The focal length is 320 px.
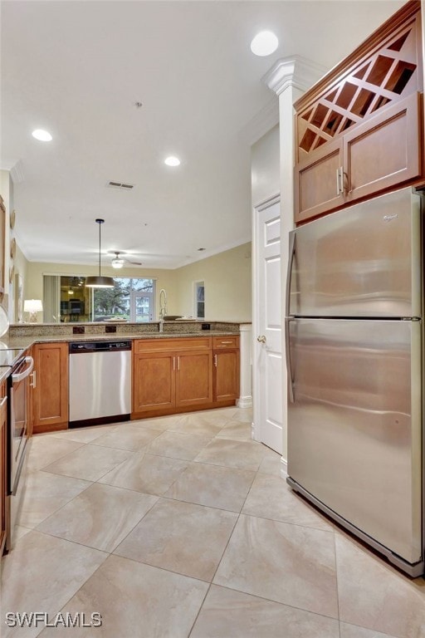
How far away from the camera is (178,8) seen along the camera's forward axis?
5.63 ft

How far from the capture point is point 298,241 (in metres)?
2.00

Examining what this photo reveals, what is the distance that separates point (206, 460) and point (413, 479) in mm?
1540

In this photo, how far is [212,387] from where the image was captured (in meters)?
3.94

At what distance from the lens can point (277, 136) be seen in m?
2.60

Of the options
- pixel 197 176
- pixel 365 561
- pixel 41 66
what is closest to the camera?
pixel 365 561

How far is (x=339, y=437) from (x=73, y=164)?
3.57 m

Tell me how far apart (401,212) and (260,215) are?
161 cm

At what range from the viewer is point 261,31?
188cm

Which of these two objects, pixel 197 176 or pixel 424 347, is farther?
pixel 197 176

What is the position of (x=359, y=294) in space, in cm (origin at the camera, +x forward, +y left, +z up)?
(159, -72, 12)

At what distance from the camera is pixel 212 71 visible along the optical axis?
85.0 inches

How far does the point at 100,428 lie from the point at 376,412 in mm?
2722

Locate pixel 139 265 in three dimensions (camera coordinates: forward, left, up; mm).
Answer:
(9617, 2151, 1586)

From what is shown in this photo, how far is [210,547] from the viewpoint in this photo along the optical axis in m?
1.58

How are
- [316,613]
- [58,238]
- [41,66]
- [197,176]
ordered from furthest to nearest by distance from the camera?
[58,238]
[197,176]
[41,66]
[316,613]

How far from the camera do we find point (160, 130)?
2848mm

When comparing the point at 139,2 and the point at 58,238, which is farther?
the point at 58,238

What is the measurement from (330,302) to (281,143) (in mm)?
1249

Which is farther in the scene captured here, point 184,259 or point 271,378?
point 184,259

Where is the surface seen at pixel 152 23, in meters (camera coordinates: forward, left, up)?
(1.80, 0.33, 1.64)

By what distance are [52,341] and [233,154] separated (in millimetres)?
2570

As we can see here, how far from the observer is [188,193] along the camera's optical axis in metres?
4.32
